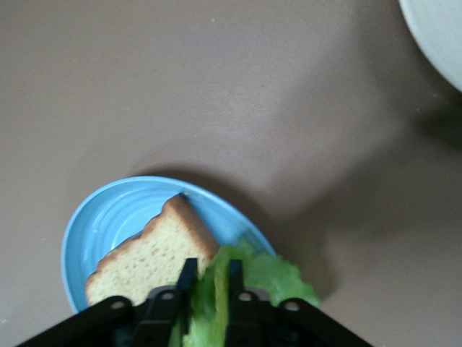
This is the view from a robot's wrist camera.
Q: Moving the gripper 5.5 centimetres ahead, are its fingertips carried past the blue plate at 116,212?
A: No
Q: In the picture, would the blue plate at 116,212 be moved right or left to get to the lettuce at 268,272?
A: Right
Q: The blue plate at 116,212 won't move. To reach it, does the lettuce at 268,272 go up or down in the image?
A: Up
